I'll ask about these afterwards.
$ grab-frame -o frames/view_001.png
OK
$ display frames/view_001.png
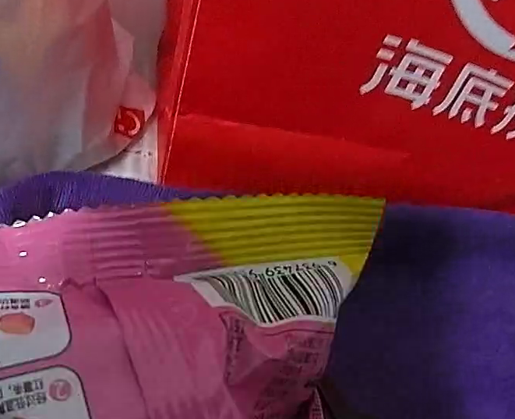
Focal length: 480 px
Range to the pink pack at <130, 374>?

Approximately 0.067 m.

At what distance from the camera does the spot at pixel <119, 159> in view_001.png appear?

0.218 m or so.

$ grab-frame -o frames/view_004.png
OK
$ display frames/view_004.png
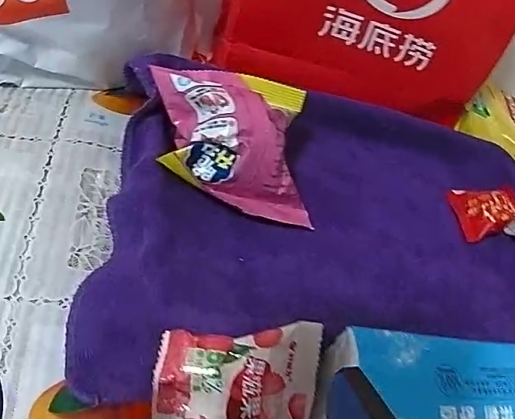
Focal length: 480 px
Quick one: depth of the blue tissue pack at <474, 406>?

The camera is 0.190 m from the blue tissue pack at <474, 406>.

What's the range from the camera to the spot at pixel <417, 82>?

0.380 m.

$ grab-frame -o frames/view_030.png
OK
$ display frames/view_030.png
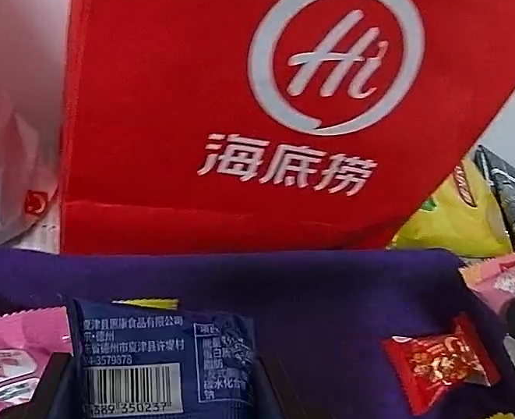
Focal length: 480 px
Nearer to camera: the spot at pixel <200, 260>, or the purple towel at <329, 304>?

The spot at pixel <200, 260> is nearer the lens.

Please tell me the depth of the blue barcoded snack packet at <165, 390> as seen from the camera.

Looks like 0.098 m.

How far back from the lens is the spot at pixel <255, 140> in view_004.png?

About 0.262 m from the camera.

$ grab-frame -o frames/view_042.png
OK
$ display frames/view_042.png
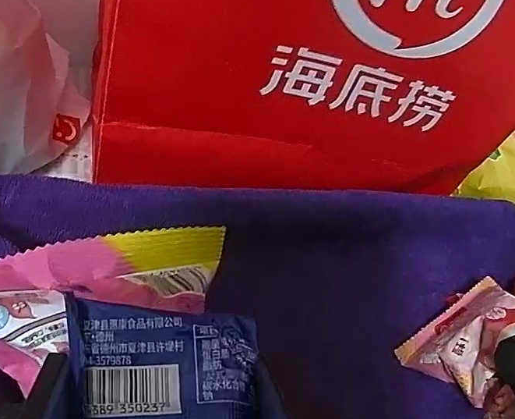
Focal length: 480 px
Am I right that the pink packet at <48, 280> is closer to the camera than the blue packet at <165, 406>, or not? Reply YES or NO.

NO

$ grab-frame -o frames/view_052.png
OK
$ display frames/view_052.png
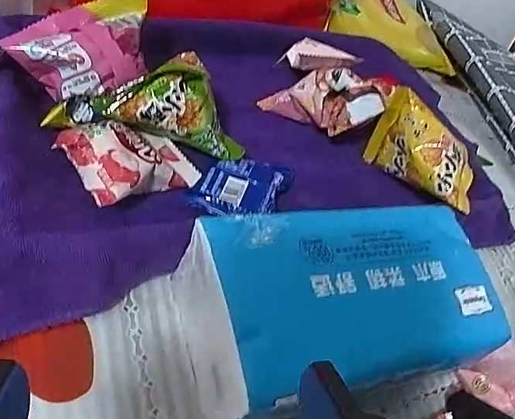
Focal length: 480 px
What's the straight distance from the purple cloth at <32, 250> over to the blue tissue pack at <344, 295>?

The distance is about 0.137 m.

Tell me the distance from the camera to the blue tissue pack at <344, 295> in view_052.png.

The camera is 0.198 m from the blue tissue pack at <344, 295> in view_052.png.

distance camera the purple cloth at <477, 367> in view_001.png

Its depth is about 0.205 m.

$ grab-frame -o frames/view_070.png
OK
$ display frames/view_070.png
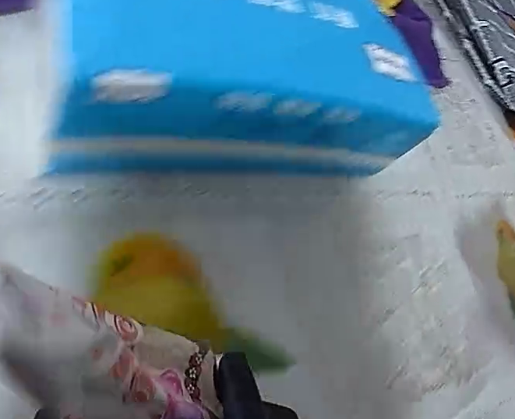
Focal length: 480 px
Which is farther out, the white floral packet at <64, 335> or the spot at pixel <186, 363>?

The spot at pixel <186, 363> is the more distant one.

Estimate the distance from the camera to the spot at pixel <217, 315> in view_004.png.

0.211 m from the camera.

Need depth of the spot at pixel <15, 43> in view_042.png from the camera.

Somewhere near 0.175 m.

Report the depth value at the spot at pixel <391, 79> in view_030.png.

Looks like 0.219 m.

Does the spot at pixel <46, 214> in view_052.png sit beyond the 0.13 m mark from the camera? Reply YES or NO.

YES

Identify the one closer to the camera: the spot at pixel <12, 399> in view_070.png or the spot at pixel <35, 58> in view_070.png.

The nearer one is the spot at pixel <12, 399> in view_070.png.

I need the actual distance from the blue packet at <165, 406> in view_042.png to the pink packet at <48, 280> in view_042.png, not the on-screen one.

I get 0.059 m.

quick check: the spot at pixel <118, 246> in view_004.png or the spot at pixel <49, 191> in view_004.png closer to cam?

The spot at pixel <118, 246> in view_004.png is in front.

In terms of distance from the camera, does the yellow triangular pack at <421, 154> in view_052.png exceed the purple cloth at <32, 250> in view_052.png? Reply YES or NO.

YES

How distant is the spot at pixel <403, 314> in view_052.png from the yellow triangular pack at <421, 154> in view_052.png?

About 0.142 m.

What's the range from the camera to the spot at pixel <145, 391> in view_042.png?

Estimated at 0.100 m.

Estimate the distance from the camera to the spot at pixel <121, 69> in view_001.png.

0.216 m, roughly.

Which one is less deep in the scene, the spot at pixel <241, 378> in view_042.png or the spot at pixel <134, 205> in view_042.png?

Should be the spot at pixel <241, 378> in view_042.png.

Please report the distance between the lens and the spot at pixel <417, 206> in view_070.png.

It's roughly 0.248 m from the lens.

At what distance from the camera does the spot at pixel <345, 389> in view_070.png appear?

Close to 0.169 m.

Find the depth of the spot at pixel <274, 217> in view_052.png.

Depth: 0.215 m.

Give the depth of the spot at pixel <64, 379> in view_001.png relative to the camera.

Roughly 0.064 m from the viewpoint.

